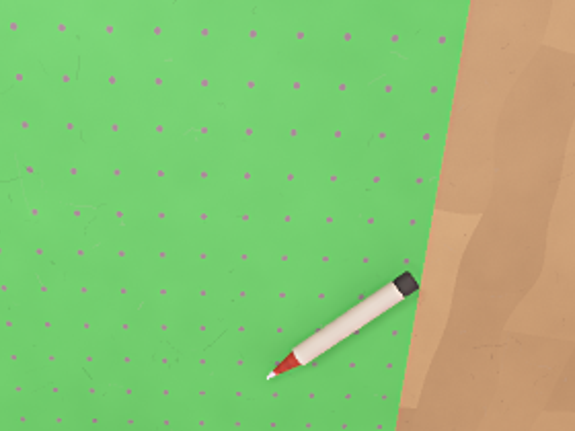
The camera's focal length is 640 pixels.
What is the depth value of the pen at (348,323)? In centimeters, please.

Depth: 31.3 cm.

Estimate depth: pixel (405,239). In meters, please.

0.313 m from the camera.

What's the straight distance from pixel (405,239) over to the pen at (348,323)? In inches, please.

I get 1.9 in.

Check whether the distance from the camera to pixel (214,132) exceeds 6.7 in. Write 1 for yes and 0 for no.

1

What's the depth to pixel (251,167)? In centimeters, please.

Close to 29.6 cm.

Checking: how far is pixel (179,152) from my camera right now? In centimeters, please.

29.2 cm, roughly.

